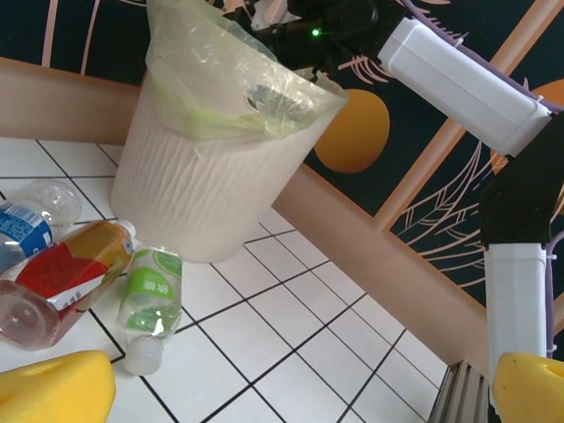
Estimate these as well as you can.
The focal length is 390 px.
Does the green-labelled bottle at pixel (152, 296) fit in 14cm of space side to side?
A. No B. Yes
B
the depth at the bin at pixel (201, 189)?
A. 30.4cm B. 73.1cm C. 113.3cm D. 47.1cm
D
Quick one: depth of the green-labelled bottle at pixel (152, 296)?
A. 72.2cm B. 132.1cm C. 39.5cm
C
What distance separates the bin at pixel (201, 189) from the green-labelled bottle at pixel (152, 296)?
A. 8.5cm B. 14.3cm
B
